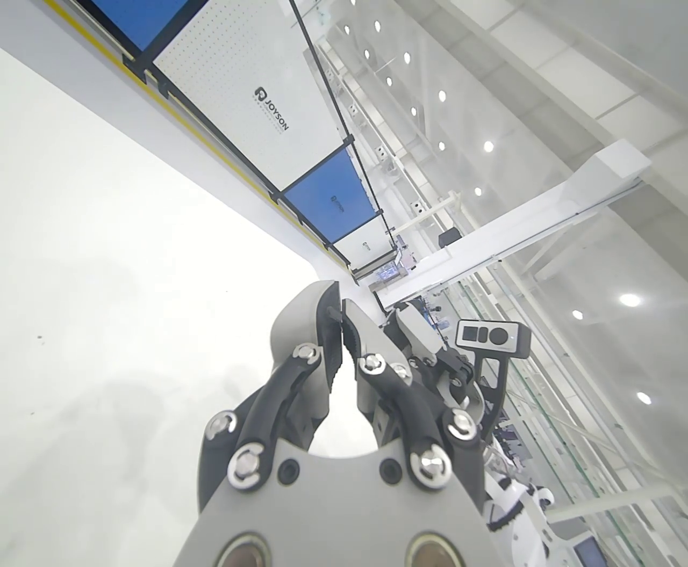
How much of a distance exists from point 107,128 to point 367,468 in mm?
465

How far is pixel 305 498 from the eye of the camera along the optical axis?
0.06 metres

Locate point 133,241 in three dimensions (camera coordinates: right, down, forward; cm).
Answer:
(-22.0, -6.4, 26.2)

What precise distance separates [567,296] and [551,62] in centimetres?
298.3

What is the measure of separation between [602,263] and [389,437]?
14.097ft

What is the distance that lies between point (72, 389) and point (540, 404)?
240.58 inches

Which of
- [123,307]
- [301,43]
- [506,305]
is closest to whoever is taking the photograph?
[123,307]

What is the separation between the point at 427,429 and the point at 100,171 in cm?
39.0

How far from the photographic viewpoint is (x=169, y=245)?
1.011 feet

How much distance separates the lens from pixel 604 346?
3.29 m

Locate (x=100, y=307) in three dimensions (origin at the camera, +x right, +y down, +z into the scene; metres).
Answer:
(-0.199, 0.006, 0.203)

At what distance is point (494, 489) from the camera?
0.678ft

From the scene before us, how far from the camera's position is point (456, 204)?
14.750 ft

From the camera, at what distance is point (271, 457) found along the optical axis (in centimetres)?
6.3

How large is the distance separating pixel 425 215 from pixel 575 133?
221.4 cm

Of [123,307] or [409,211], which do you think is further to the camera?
[409,211]

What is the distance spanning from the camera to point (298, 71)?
1582mm

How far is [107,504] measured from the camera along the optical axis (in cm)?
14.7

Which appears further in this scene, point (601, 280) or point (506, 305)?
point (506, 305)

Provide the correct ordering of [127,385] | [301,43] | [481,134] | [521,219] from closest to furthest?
[127,385], [301,43], [521,219], [481,134]

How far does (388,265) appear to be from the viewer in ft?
13.51

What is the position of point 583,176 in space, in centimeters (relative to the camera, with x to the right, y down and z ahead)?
(228.5, -114.7, 218.6)

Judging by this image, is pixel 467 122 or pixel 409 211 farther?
pixel 409 211
